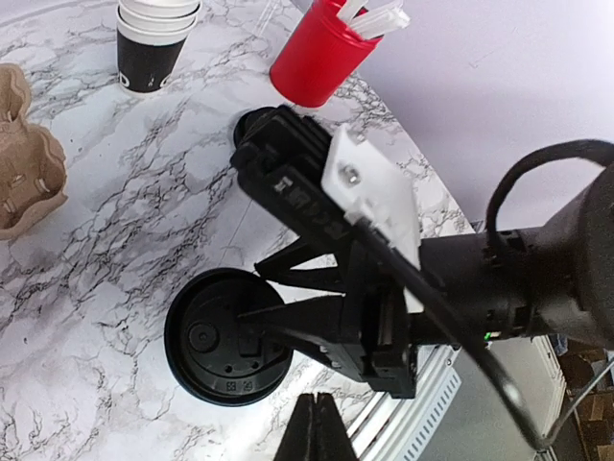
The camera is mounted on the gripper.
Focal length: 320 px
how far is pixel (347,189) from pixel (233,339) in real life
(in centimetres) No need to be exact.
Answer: Around 13 cm, point to point.
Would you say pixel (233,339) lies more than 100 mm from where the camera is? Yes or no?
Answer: Yes.
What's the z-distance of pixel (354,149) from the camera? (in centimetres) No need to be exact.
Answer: Somewhere near 11 cm.
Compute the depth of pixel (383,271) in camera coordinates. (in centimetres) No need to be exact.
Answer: 14 cm.
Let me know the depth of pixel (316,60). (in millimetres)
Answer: That's 390 mm.
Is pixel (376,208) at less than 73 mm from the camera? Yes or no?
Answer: No.
